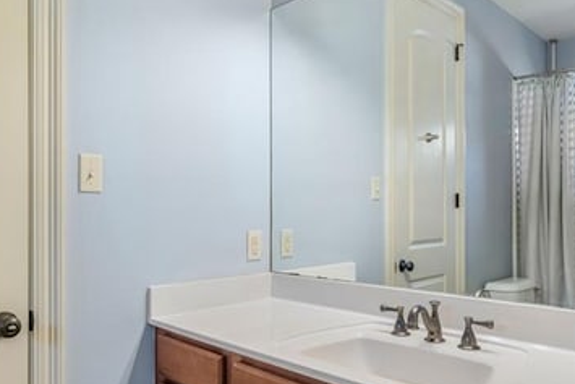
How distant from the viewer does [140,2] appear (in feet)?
5.06

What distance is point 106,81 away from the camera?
1439 mm

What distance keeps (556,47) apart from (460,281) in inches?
26.2

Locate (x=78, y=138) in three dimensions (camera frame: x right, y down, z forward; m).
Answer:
(-0.60, -0.15, 1.36)

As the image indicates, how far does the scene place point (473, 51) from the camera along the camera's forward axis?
1494 mm

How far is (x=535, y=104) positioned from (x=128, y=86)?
3.80 feet

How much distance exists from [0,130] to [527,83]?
1.39m

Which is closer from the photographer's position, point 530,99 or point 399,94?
point 530,99

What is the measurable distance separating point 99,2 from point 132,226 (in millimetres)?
665

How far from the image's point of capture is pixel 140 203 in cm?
149

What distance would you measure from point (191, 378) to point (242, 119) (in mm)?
947

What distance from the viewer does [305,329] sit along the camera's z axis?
1.39 metres

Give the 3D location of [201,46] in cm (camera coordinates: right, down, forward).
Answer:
(-30, -50, 171)

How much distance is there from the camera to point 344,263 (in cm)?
174

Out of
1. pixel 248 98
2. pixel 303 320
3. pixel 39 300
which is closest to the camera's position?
pixel 39 300

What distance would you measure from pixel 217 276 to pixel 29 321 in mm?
635

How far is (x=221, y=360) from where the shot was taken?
1.23m

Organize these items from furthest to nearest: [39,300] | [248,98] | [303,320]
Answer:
[248,98]
[303,320]
[39,300]

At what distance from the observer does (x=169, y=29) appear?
1610 mm

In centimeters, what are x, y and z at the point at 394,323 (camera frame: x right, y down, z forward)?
(32, 40, 146)

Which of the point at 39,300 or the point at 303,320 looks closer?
the point at 39,300

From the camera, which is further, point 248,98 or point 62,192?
point 248,98

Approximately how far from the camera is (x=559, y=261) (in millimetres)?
1283
